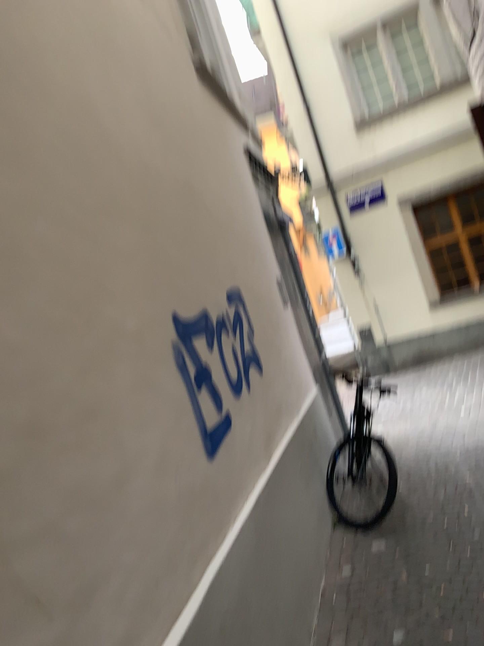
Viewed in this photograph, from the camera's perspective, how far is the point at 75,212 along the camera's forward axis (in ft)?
5.46

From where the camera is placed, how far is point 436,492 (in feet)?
13.1

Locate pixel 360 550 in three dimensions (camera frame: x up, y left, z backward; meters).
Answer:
(-1.42, -0.73, -3.35)

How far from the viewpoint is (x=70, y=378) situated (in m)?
1.38

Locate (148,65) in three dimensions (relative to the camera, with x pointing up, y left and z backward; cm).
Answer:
(140, 51, -295)

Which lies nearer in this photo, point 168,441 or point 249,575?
point 168,441

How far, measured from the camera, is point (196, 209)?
3084mm

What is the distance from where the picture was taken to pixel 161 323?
2.07 metres

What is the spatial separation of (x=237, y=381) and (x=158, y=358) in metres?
0.96

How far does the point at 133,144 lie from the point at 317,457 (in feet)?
9.13

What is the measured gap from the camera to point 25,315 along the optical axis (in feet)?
4.19

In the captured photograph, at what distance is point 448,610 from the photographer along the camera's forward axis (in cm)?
253

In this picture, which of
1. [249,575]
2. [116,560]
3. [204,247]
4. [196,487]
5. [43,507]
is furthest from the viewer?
[204,247]

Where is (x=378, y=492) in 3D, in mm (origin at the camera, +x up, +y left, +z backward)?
(-1324, -1048, -4188)

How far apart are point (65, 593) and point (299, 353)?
3.87m

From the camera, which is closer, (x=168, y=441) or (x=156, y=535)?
(x=156, y=535)

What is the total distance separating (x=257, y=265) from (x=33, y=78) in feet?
8.93

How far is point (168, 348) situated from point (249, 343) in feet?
4.50

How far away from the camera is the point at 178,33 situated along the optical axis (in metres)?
4.13

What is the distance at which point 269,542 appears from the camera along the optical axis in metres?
2.42

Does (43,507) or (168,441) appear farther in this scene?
(168,441)

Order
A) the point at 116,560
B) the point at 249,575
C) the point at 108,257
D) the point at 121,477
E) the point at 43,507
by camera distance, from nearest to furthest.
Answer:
1. the point at 43,507
2. the point at 116,560
3. the point at 121,477
4. the point at 108,257
5. the point at 249,575

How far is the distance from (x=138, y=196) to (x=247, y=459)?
1316 mm
